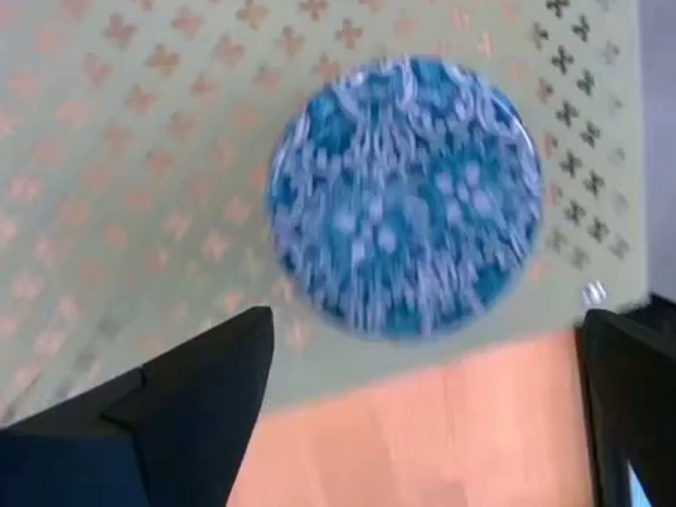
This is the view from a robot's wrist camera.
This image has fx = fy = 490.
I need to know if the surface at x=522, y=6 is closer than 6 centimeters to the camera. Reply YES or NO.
NO
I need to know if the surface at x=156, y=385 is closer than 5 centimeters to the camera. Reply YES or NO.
NO
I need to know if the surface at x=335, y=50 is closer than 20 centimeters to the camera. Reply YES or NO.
YES
